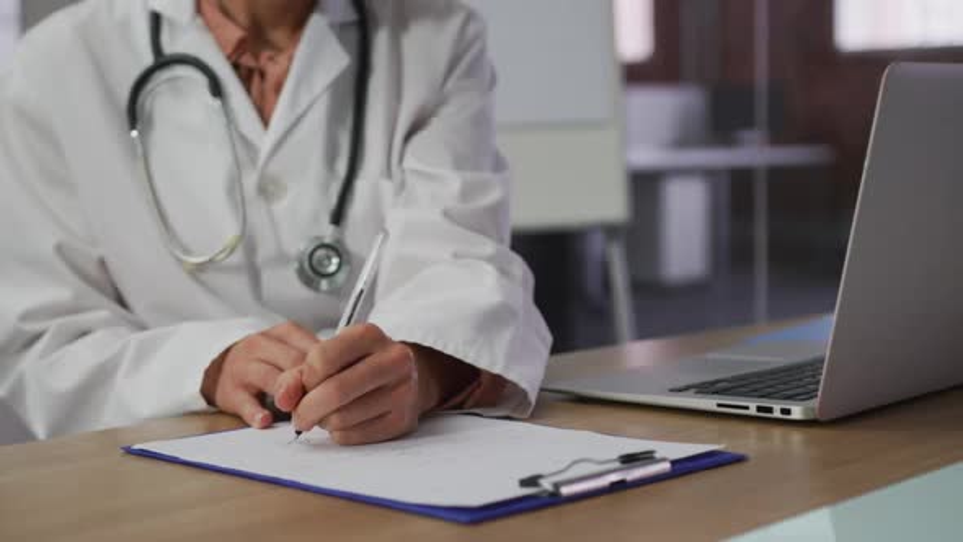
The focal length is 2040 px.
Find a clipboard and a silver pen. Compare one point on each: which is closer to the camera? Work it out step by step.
Clipboard: at (485, 510), depth: about 106.2 cm
Silver pen: at (359, 289), depth: about 126.1 cm
Depths: 106.2 < 126.1
Answer: clipboard
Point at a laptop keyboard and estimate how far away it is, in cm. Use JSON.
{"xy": [766, 384], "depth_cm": 138.0}
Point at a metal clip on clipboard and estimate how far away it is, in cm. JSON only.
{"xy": [599, 477], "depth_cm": 111.2}
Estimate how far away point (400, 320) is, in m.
1.399
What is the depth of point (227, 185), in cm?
162.0
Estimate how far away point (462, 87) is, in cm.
171.0
